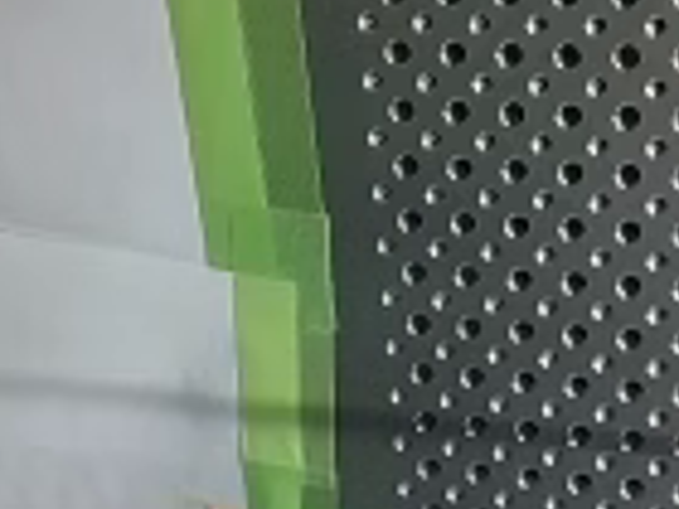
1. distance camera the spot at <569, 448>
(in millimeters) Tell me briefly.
Looking through the camera, the spot at <569, 448> is about 532 millimeters away.
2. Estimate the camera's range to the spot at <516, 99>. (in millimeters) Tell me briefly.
From where the picture was taken, the spot at <516, 99> is about 496 millimeters away.
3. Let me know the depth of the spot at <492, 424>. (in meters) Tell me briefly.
The depth of the spot at <492, 424> is 0.542 meters.
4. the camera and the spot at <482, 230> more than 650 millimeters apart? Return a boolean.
false
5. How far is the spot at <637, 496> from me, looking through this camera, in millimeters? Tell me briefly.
Seen from the camera, the spot at <637, 496> lies at a depth of 528 millimeters.
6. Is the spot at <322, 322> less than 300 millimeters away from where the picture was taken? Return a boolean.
false
